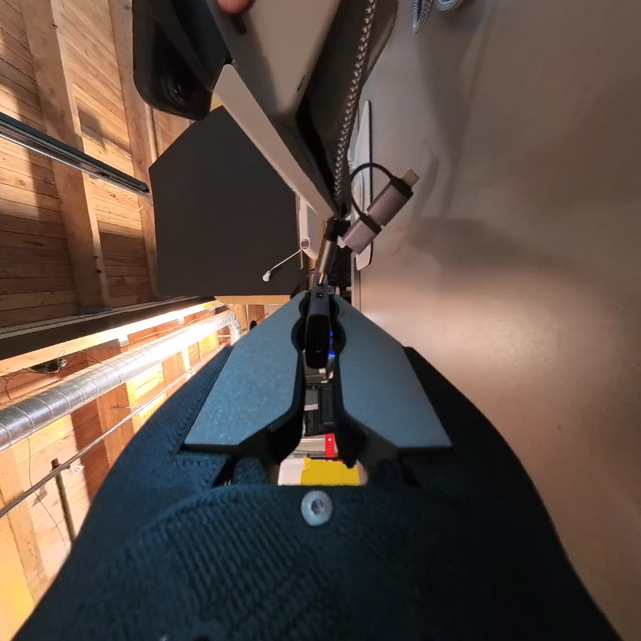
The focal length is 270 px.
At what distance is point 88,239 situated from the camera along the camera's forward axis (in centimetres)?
275.4

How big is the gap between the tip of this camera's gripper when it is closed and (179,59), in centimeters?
16.7

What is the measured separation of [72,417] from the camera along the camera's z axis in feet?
9.041

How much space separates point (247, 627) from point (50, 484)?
12.572 ft

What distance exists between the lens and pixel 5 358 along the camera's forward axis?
4.395 feet

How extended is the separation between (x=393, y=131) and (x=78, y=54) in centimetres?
476.1

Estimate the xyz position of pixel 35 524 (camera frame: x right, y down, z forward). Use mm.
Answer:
(-2516, 1798, 2372)

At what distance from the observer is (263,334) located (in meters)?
0.100

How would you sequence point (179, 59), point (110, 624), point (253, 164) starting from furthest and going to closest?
point (253, 164)
point (179, 59)
point (110, 624)

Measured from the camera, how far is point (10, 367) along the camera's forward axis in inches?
64.80

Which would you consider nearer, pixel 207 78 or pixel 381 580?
pixel 381 580

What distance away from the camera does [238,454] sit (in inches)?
2.48

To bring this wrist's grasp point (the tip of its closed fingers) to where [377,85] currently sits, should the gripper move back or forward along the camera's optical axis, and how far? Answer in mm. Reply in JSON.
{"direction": "forward", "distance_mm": 170}

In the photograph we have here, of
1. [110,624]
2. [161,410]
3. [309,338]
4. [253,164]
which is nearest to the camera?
[110,624]

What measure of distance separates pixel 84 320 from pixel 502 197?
3.176 meters

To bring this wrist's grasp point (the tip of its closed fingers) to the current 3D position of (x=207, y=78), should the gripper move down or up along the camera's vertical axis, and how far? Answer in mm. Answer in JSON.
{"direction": "up", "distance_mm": 77}

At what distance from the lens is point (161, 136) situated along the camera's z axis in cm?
450.9

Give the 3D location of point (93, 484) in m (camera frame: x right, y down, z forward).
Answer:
(-2.521, 1.826, 2.993)

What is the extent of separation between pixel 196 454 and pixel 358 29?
150 mm

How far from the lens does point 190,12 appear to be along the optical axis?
97mm

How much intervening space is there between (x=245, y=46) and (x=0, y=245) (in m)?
3.360

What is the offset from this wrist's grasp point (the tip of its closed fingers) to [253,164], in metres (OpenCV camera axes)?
(-0.096, -0.209, 0.233)

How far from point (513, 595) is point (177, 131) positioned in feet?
20.918

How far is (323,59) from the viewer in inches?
4.33

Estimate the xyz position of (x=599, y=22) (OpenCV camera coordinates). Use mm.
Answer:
(70, -74, 67)

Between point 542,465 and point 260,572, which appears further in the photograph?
point 542,465
